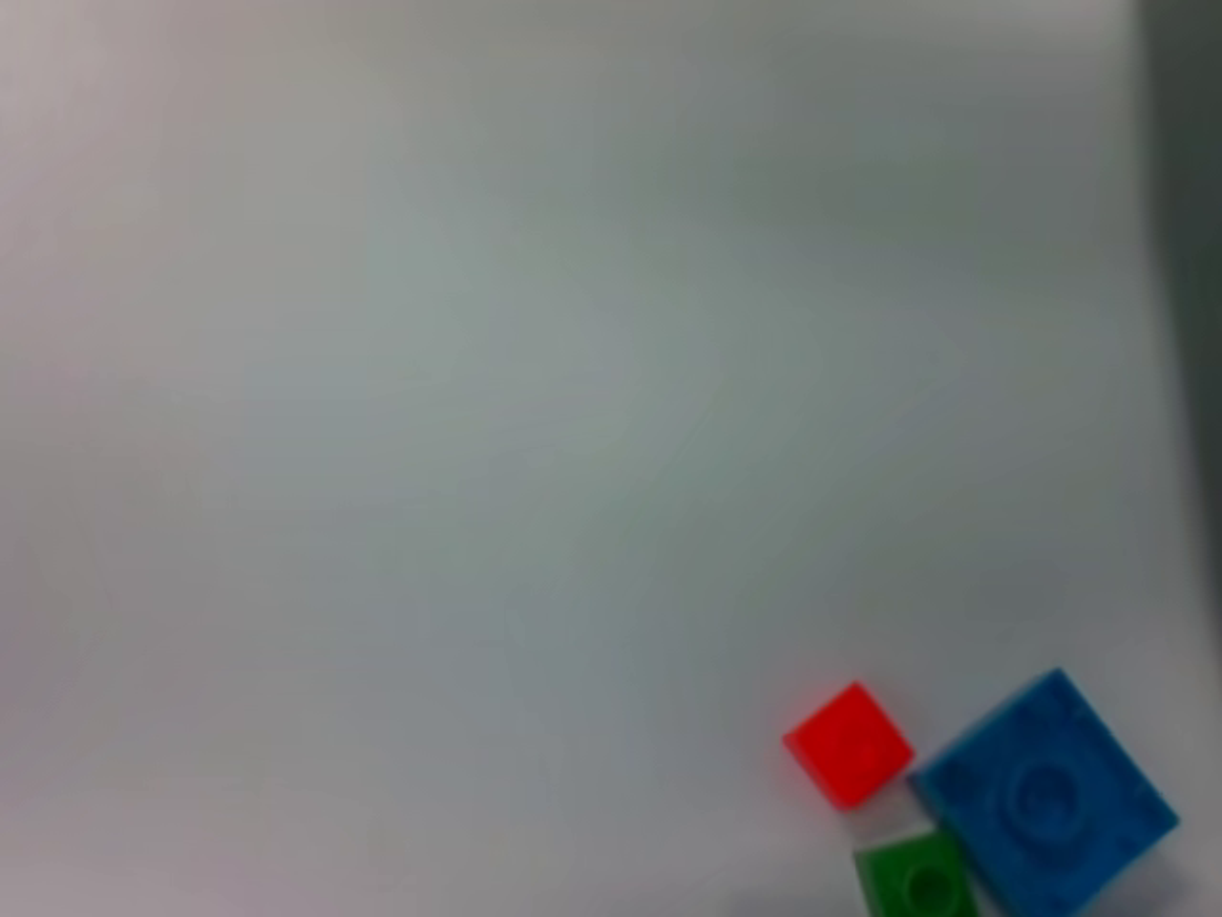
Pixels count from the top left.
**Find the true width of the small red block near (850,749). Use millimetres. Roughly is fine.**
17

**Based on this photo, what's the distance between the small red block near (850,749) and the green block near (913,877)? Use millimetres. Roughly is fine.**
22

